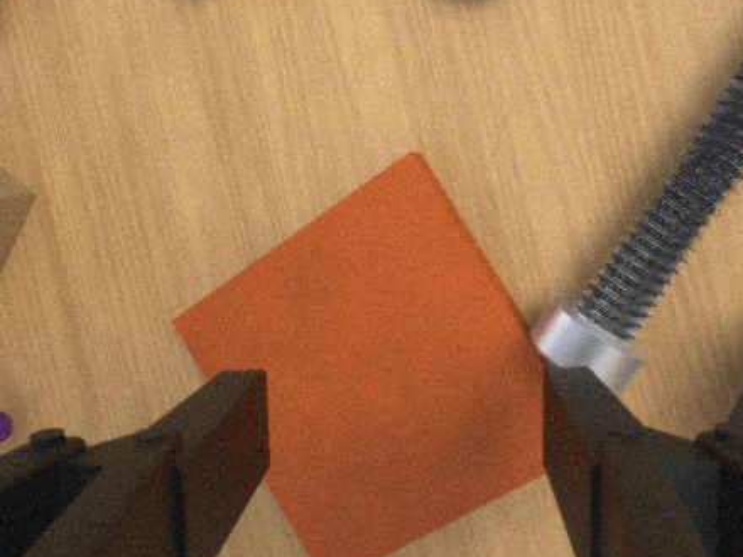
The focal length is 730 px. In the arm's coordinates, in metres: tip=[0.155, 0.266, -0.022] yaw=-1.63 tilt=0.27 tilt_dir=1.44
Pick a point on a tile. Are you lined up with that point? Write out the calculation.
Tile: at (380, 370)
Where the gripper would land: (451, 373)
Offset right in the image ~ -0.019 m
Offset up in the image ~ 0.000 m
Image right, in the arm's axes = (cos(yaw), sin(yaw)) = (cos(-1.63), sin(-1.63)) = (-0.059, -0.998)
Image up, in the arm's axes = (-sin(yaw), cos(yaw)) = (0.998, -0.059)
Move = offset right * image right + offset up * image up = -0.019 * (-0.059, -0.998) + 0.000 * (0.998, -0.059) = (0.001, 0.019) m
New position = tip + move = (0.155, 0.266) + (0.001, 0.019) = (0.156, 0.285) m
Length of the move = sqrt(0.001**2 + 0.019**2) = 0.019 m
Lined up (within 0.02 m)? 0.019 < 0.02, so yes
